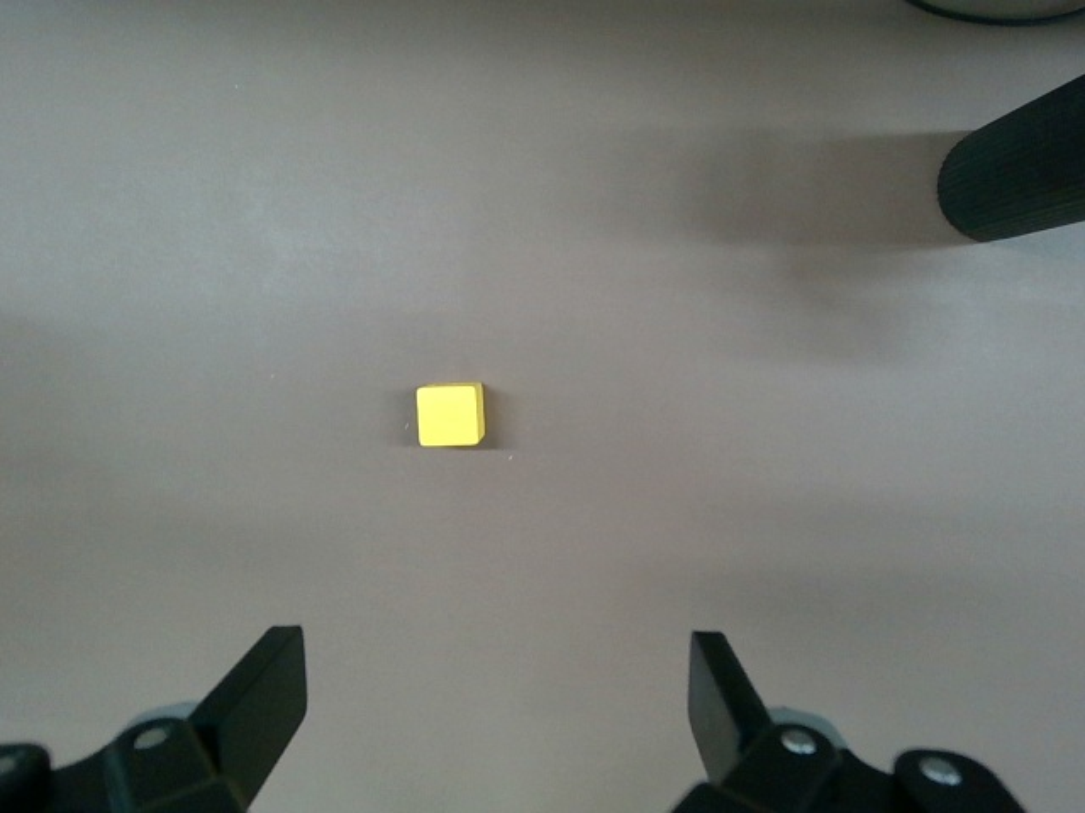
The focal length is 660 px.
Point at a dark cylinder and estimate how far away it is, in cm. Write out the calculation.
Location: (1011, 182)
Opposite edges: (1006, 116), (1031, 231)
Size in pixels = sqrt((1031 - 1006)^2 + (231 - 116)^2) = 118 px
True size: about 8.5 cm
Distance from the camera = focal length * true size / size in pixels = 660 * 8.5 / 118 = 47.5 cm
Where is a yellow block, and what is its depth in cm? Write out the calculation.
Location: (450, 407)
Opposite edges: (417, 414), (484, 414)
Size in pixels = 484 - 417 = 67 px
True size: about 5.5 cm
Distance from the camera = focal length * true size / size in pixels = 660 * 5.5 / 67 = 54.2 cm
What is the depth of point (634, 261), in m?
0.577
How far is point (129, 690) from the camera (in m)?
0.636
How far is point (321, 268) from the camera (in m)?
0.585
